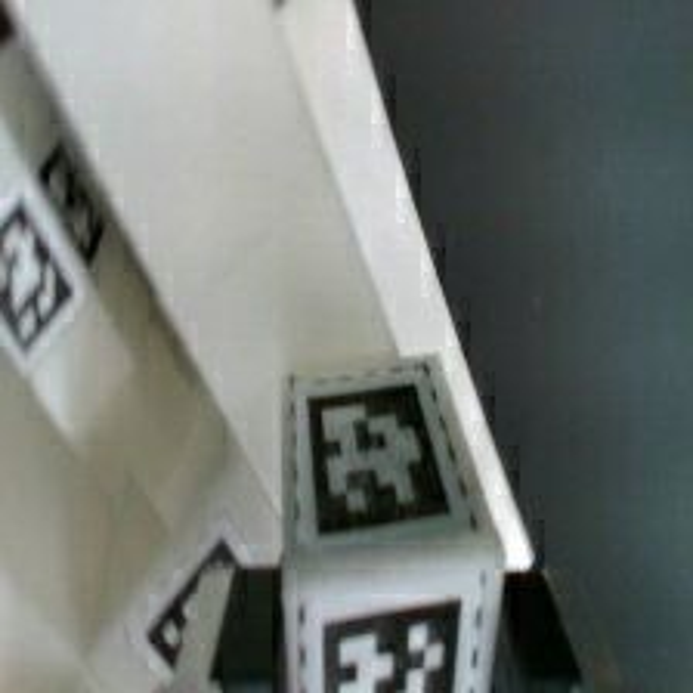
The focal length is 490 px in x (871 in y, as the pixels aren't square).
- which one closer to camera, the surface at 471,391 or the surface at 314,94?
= surface at 314,94
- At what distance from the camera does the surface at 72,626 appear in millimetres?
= 102
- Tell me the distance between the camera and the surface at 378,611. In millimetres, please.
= 64
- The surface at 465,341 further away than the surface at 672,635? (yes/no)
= no
